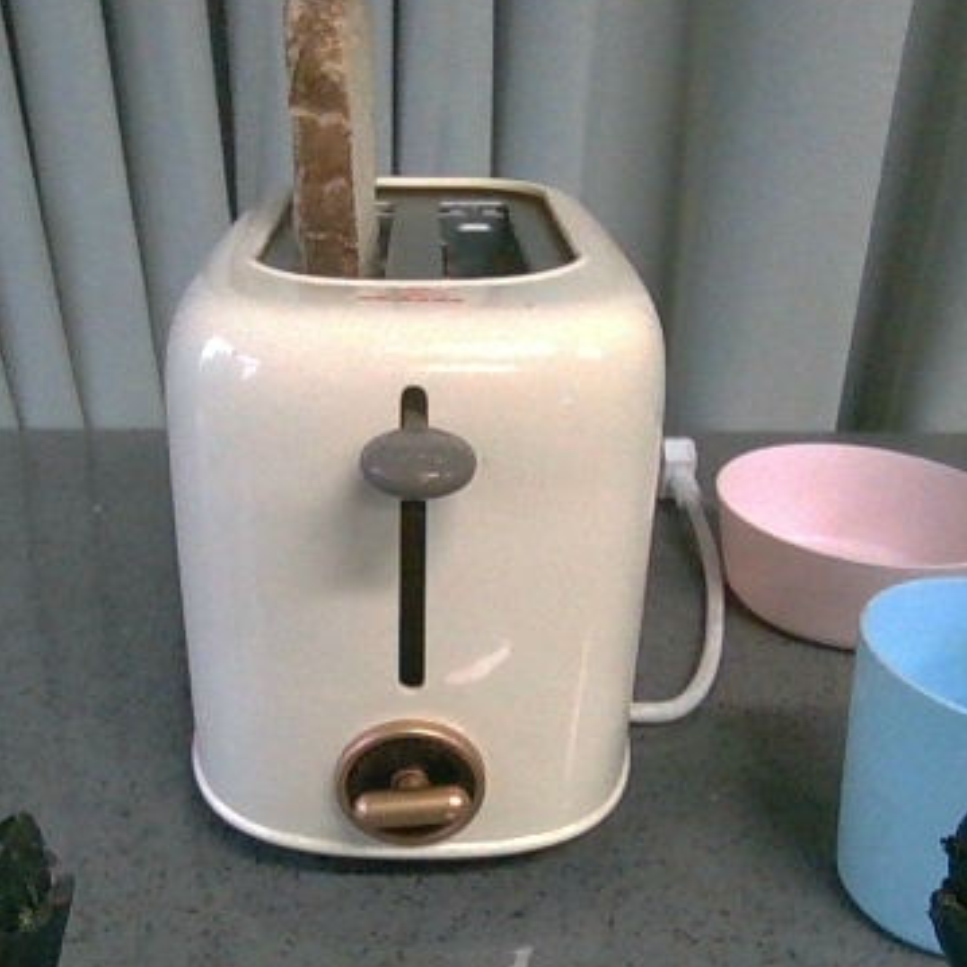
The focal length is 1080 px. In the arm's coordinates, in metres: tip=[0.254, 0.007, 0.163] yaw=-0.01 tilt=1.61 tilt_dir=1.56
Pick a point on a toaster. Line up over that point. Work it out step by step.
Toaster: pixel (413, 518)
Where the gripper would land: below the picture
Offset right in the picture ≈ -0.001 m
Offset up in the picture ≈ 0.136 m
Picture right, in the arm's axes = (cos(yaw), sin(yaw)) = (cos(-0.01), sin(-0.01)) = (1.000, -0.010)
Picture up, in the arm's axes = (-sin(yaw), cos(yaw)) = (0.010, 1.000)
Move = offset right × picture right + offset up × picture up = -0.001 × (1.000, -0.010) + 0.136 × (0.010, 1.000) = (0.000, 0.136) m
New position = tip + move = (0.254, 0.007) + (0.000, 0.136) = (0.254, 0.143) m
Distance to move = √(0.000² + 0.136²) = 0.136 m
Lined up already (within 0.02 m)? 0.136 ≥ 0.02, so no
